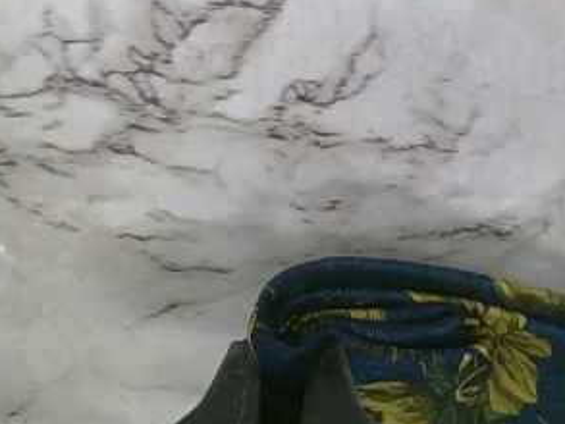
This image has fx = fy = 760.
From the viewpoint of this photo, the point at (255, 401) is 111 mm away.
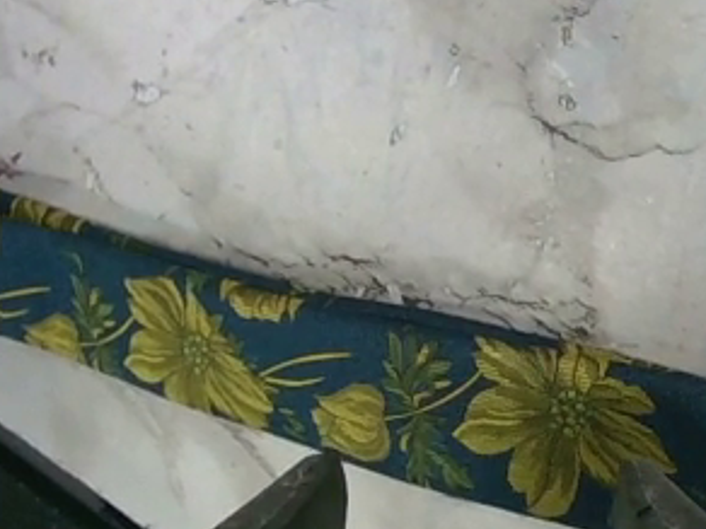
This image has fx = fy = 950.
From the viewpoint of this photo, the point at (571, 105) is 182 mm away.
